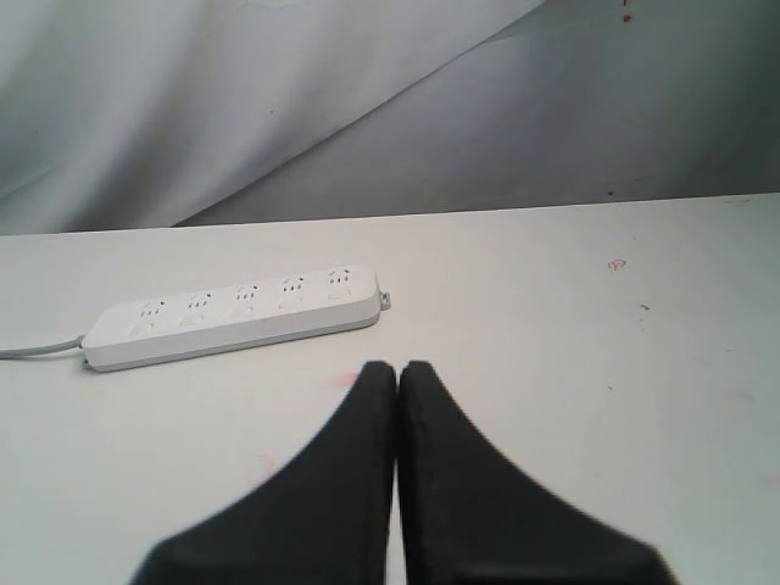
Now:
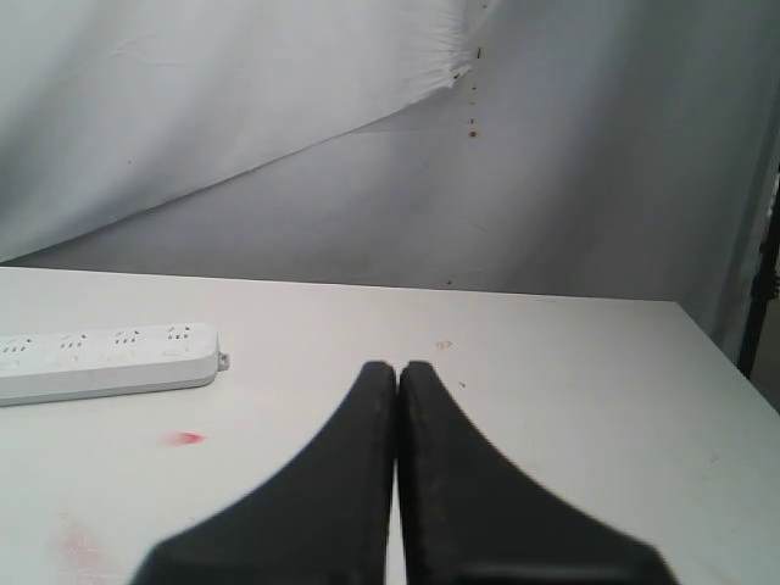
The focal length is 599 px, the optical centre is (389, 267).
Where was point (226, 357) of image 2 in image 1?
[386, 296]
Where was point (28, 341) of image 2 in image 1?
[208, 296]
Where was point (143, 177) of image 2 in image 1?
[285, 125]
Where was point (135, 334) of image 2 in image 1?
[300, 281]
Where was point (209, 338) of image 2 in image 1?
[368, 279]
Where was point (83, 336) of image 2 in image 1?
[255, 287]
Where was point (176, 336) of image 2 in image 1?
[337, 280]
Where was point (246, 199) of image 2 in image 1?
[385, 132]
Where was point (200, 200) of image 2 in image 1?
[341, 140]
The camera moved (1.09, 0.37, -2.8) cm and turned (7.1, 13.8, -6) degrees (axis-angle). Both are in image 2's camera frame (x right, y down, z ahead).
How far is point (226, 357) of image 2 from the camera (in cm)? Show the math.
Match in image 1: (386, 296)
Lens distortion: small
Corrected for the turn = (386, 296) rotated by (-7.1, -13.8, 6) degrees = (230, 365)
Parallax in y = 365 - 357 = 8 px, too small to triangulate
Depth ~ 56.0 cm
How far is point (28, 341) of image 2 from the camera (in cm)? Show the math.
Match in image 1: (208, 296)
Lens distortion: small
Corrected for the turn = (208, 296) rotated by (-7.1, -13.8, 6) degrees = (24, 349)
Parallax in y = 349 - 341 = 8 px, too small to triangulate
Depth ~ 51.9 cm
